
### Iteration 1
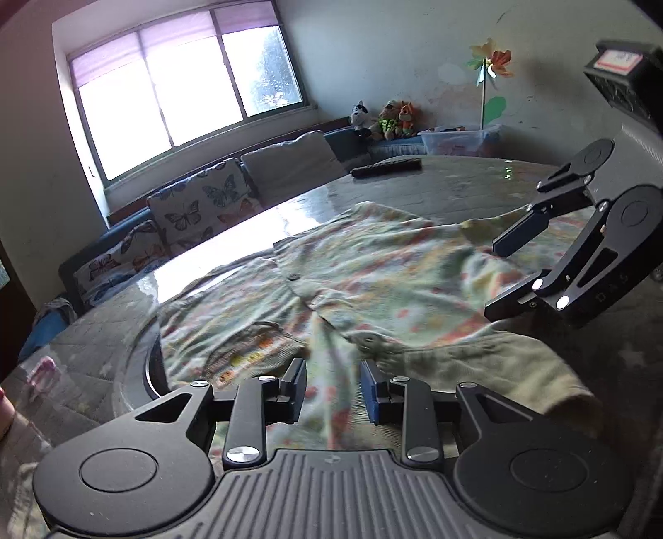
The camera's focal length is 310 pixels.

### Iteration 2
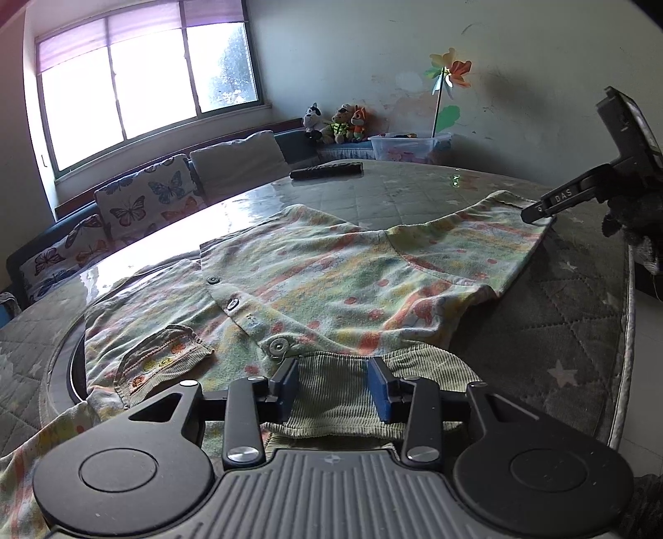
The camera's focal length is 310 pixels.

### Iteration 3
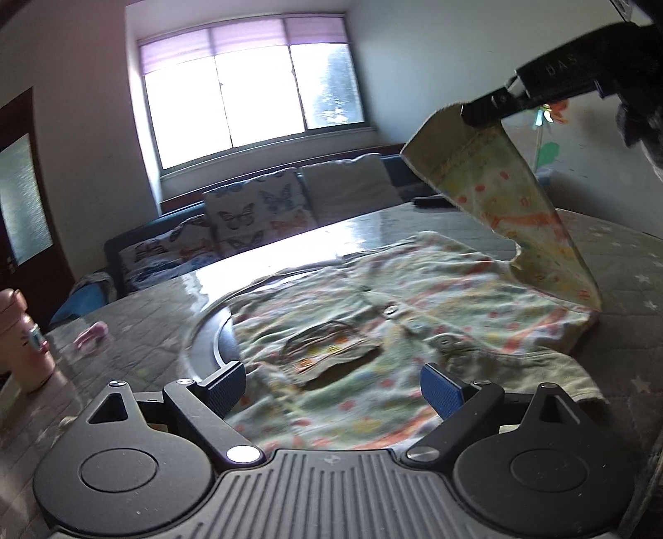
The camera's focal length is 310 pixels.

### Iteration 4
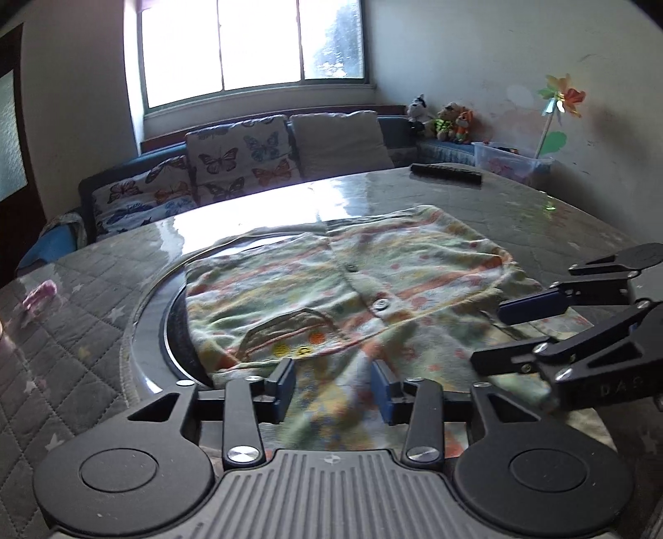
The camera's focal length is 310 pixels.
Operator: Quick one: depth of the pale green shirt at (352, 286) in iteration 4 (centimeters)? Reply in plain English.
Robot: The depth is 28.1 cm.
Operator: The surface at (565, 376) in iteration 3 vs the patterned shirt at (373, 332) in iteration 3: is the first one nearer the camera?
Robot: yes
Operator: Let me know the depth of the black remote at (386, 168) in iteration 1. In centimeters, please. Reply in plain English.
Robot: 64.9 cm from the camera.
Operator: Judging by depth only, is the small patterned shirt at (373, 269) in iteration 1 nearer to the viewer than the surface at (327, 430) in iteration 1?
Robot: no
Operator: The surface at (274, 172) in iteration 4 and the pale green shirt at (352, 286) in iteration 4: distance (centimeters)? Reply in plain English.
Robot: approx 157.3 cm
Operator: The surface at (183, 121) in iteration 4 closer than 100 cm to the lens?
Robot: no
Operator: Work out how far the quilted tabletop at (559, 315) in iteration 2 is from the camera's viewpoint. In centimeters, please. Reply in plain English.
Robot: Roughly 18.8 cm.
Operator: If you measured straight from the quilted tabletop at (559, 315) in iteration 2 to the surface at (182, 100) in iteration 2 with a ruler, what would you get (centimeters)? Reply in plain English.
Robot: Roughly 301.5 cm in a straight line.
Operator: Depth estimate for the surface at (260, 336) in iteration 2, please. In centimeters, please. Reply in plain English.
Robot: I'd say 20.3 cm.
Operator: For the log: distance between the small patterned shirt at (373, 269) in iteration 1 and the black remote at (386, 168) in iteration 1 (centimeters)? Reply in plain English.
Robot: roughly 44.1 cm
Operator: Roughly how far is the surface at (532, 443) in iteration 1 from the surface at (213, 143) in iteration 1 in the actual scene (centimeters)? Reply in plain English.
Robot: I'd say 280.6 cm.
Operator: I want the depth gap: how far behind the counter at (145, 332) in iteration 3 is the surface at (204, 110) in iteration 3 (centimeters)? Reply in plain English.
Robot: About 184.1 cm further away.
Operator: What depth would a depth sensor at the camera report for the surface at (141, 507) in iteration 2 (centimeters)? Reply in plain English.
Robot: I'd say 3.5 cm.
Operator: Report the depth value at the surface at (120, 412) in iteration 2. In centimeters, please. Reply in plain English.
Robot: The camera is 16.7 cm from the surface at (120, 412) in iteration 2.
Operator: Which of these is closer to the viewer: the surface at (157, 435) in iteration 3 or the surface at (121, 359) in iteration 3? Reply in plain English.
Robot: The surface at (157, 435) in iteration 3.
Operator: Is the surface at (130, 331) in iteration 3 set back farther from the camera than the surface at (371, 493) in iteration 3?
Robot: yes
